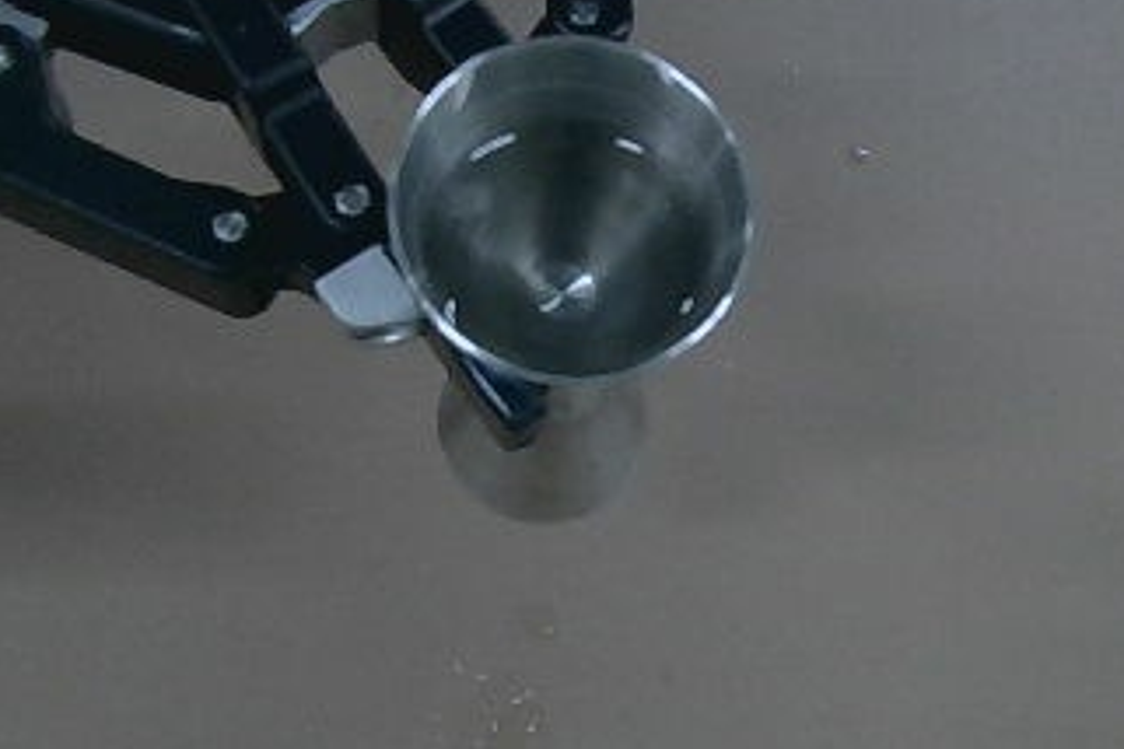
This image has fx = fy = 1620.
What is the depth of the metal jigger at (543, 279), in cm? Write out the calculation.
Real span ≈ 4.5 cm
Edges: (423, 310), (749, 228)
Span in the image = √((749 − 423)² + (310 − 228)²) = 336 px
Depth = focal length × real span ÷ span in the image = 1620 × 4.5 ÷ 336 = 21.7 cm
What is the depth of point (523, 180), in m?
0.222
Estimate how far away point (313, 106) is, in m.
0.249
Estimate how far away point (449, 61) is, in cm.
25.7
